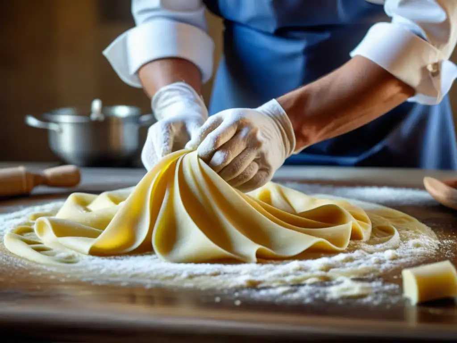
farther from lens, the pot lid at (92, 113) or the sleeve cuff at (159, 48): the pot lid
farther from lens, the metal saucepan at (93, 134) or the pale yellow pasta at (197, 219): the metal saucepan
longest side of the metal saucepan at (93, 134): 23.9 centimetres
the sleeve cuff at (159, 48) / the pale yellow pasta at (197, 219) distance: 44.2 centimetres
